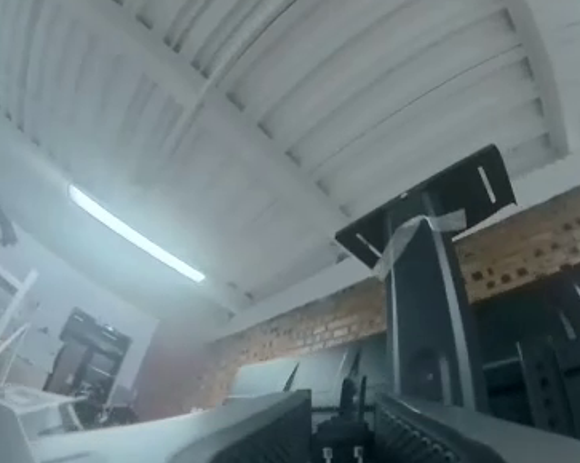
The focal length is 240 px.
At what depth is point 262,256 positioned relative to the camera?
2.108 m

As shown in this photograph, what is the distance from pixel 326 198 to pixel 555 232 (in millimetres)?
1282

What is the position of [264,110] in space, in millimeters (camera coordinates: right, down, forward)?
(-157, -672, 1346)

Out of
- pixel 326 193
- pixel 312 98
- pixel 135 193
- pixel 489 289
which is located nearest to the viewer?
pixel 489 289

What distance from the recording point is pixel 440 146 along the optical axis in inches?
45.87

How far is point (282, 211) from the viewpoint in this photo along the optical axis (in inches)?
68.65

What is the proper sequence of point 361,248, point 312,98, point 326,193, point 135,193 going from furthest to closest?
point 135,193 → point 326,193 → point 312,98 → point 361,248

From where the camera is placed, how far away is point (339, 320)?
1339mm

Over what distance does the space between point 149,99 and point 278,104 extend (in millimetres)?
821

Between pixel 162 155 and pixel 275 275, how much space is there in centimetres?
132.1

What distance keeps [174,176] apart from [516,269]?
2.100 meters

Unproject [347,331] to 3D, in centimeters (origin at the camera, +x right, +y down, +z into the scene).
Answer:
(30.7, 54.9, 122.2)

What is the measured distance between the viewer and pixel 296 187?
144.6cm

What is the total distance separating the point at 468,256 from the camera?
93.7cm

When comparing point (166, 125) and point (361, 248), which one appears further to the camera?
point (166, 125)

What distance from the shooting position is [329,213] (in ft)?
5.146

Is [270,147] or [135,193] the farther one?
[135,193]

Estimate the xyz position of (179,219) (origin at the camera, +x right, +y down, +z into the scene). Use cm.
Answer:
(-92.1, -11.7, 203.4)

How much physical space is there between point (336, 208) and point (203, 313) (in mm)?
2208

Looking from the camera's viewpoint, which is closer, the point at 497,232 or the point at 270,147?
the point at 497,232

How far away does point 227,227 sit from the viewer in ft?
6.487

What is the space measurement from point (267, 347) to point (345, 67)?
185.3 cm

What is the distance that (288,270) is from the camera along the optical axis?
2142 mm
